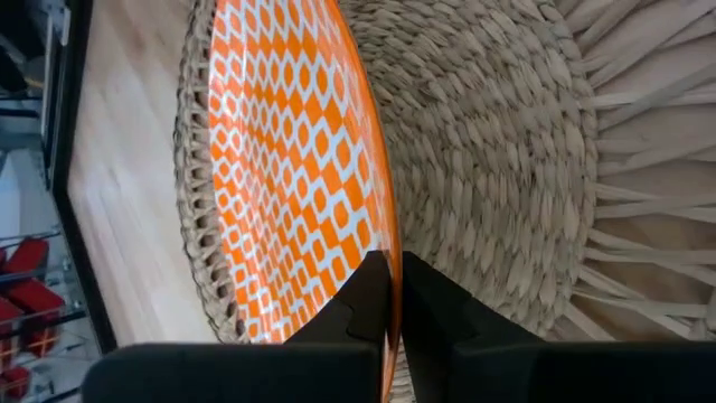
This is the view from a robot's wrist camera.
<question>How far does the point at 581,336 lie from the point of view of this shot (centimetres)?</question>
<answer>12.8 centimetres</answer>
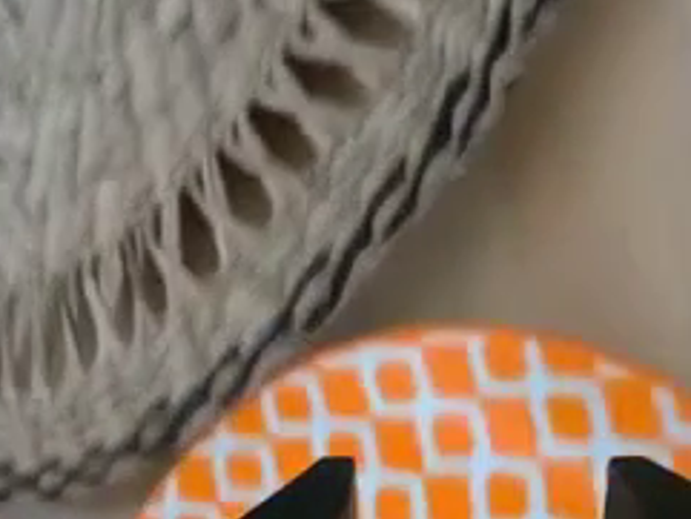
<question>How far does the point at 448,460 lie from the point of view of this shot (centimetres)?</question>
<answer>18.1 centimetres</answer>
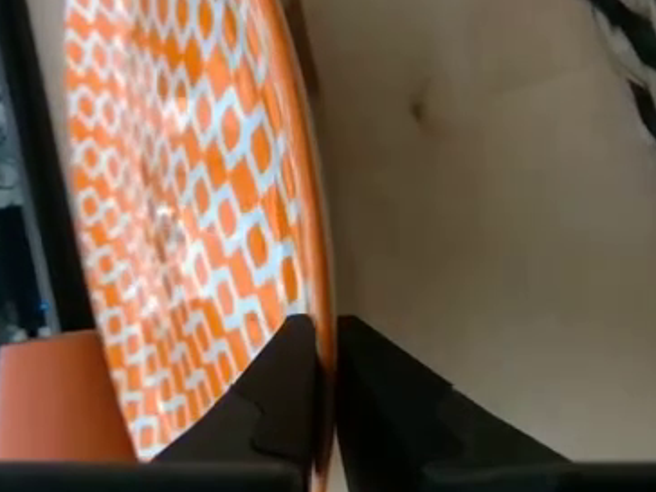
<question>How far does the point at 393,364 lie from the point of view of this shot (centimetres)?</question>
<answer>8.3 centimetres</answer>
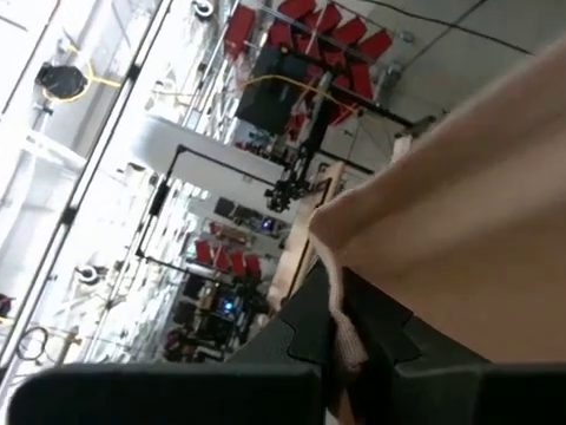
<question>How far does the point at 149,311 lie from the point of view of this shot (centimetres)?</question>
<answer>427.1 centimetres</answer>
